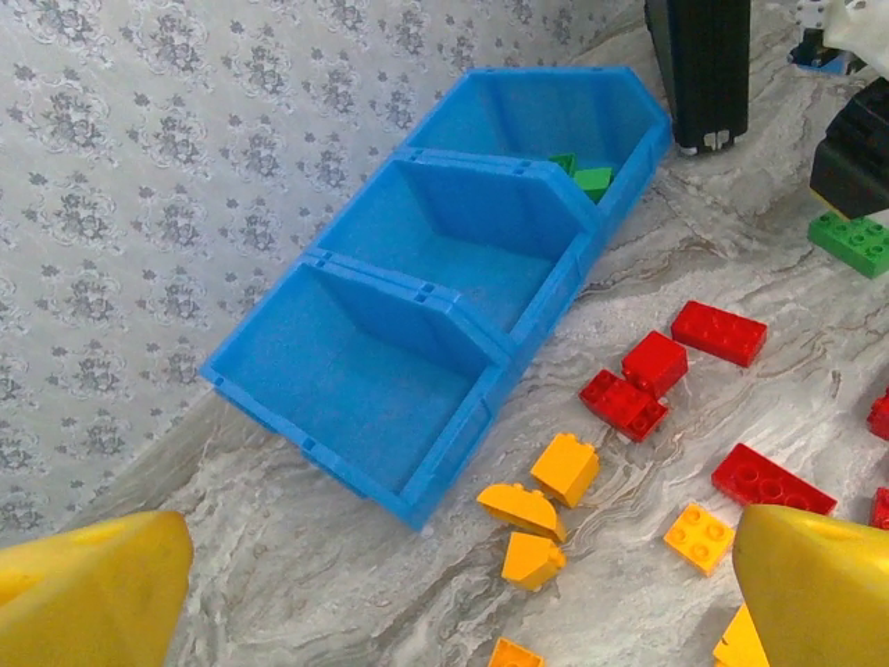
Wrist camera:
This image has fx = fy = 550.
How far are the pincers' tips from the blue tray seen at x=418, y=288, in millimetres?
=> 362 millimetres.
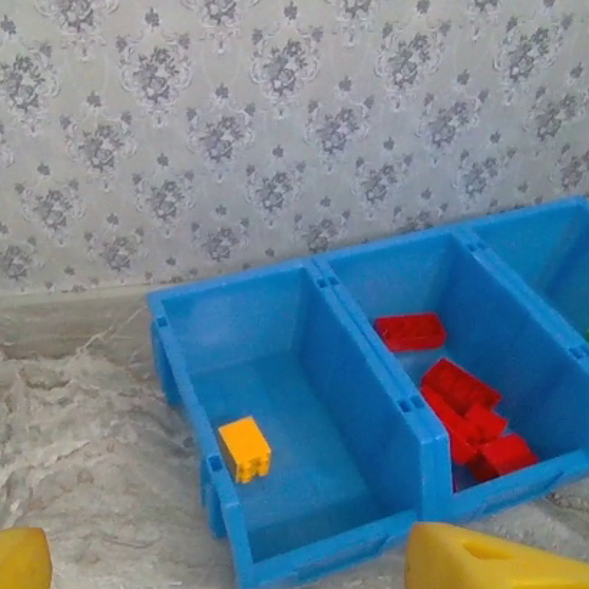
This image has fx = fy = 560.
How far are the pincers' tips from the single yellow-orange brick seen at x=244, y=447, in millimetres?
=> 377 millimetres.
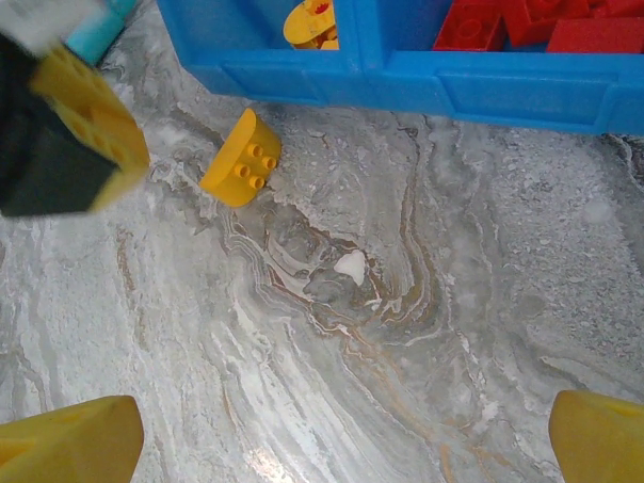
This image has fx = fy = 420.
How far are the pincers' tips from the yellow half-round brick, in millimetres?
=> 215 millimetres.
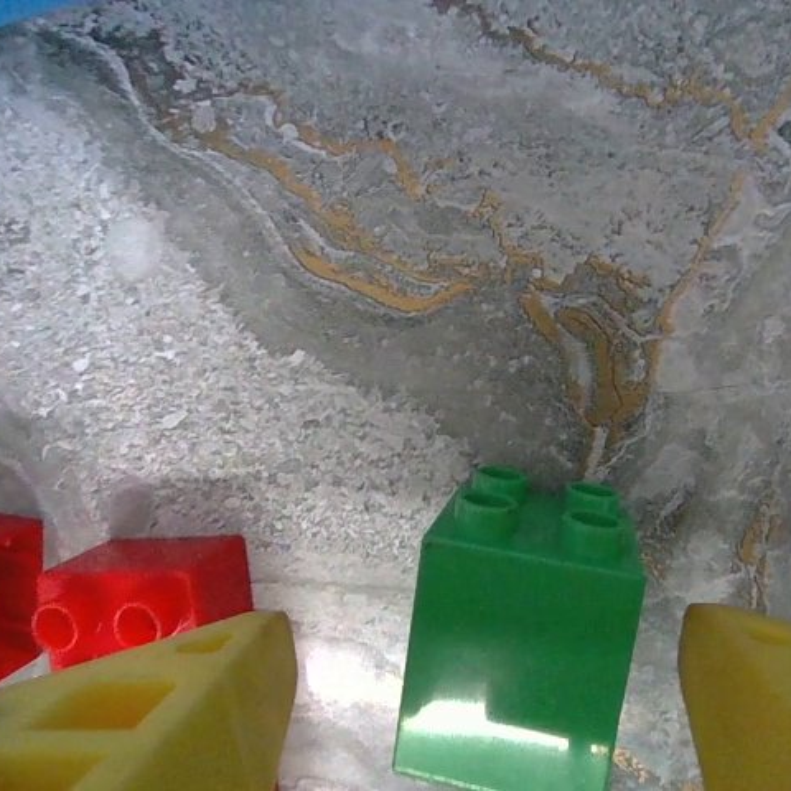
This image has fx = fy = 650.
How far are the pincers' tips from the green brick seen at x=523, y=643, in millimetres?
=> 7 millimetres.
